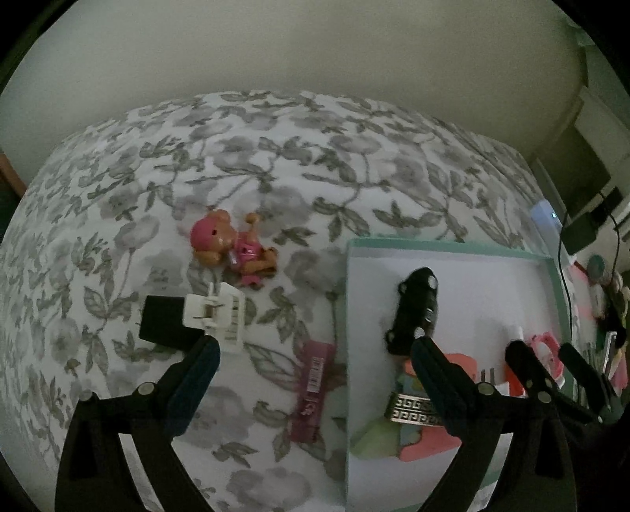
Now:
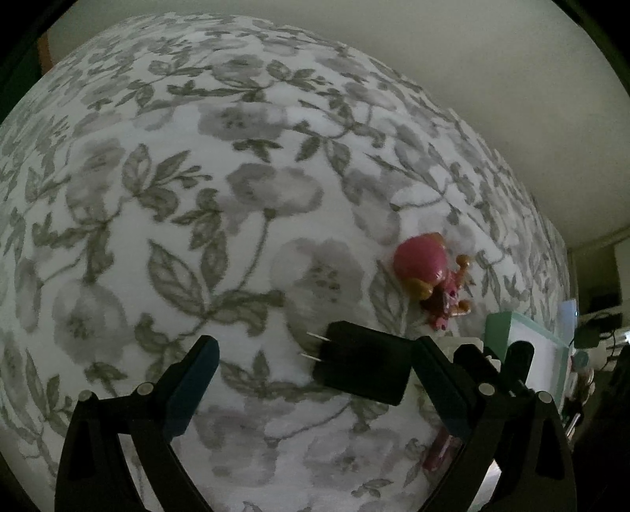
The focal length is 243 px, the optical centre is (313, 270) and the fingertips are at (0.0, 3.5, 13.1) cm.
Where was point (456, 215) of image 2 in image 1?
[267, 183]
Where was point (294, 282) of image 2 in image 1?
[142, 284]
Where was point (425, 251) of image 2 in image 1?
[197, 229]
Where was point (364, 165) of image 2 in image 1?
[181, 191]
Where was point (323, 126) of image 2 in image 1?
[162, 178]
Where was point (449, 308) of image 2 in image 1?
[240, 263]
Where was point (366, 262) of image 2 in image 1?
[185, 256]
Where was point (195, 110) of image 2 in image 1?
[96, 206]
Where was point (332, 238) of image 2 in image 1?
[163, 249]
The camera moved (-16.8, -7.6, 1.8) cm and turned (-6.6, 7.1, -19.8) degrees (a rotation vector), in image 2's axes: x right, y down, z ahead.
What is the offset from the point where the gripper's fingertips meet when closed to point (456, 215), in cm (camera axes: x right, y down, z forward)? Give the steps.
Same point in image 1: (267, 183)
Lens distortion: too large to triangulate
Estimated depth ≈ 19.3 cm
Right of the camera ≈ 13.2 cm
Down from the camera ≈ -5.2 cm
Offset = (right, down, depth) - fingertips = (13.2, -5.2, 19.3) - (0.0, 3.5, 13.1) = (13.2, -8.7, 6.2) cm
Between the fingers? no
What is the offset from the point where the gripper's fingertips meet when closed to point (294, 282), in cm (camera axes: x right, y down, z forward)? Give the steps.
Same point in image 1: (142, 284)
Lens distortion: too large to triangulate
Estimated depth ≈ 15.0 cm
Right of the camera = (x - centre x) · depth / focal length = (294 - 313) · 15.0 / 243 = -1.2 cm
Down from the camera = (y - centre y) · depth / focal length = (282 - 270) · 15.0 / 243 = 0.7 cm
Offset = (right, down, depth) - fingertips = (-1.2, 0.7, 15.0) - (0.0, 3.5, 13.1) = (-1.2, -2.8, 1.9) cm
Between the fingers? no
